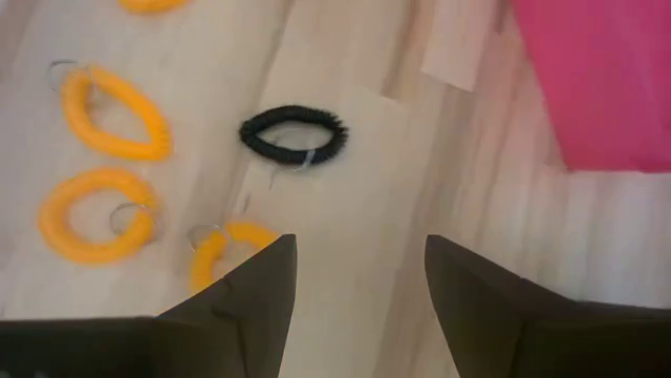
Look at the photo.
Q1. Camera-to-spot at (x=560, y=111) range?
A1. 24.1cm

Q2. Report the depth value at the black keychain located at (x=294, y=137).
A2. 20.6cm

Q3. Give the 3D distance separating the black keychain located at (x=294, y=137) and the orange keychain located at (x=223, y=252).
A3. 7.8cm

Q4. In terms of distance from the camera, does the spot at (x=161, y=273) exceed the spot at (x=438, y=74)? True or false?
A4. false

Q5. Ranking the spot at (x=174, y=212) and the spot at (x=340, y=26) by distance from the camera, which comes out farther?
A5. the spot at (x=340, y=26)

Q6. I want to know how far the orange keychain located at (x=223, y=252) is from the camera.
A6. 19.2cm

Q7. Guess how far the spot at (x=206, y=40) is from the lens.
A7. 19.9cm

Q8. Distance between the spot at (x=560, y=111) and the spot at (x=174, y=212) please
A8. 26.5cm

